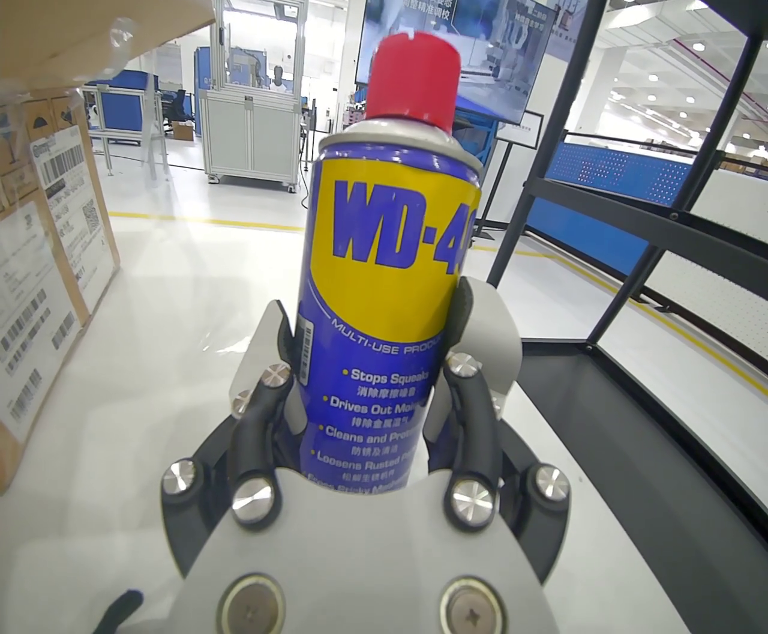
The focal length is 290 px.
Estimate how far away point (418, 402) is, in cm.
10.4
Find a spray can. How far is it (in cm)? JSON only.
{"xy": [396, 188], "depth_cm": 8.0}
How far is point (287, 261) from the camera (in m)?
0.364
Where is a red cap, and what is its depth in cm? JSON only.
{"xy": [414, 73], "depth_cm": 8.5}
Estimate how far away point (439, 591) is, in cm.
4.4
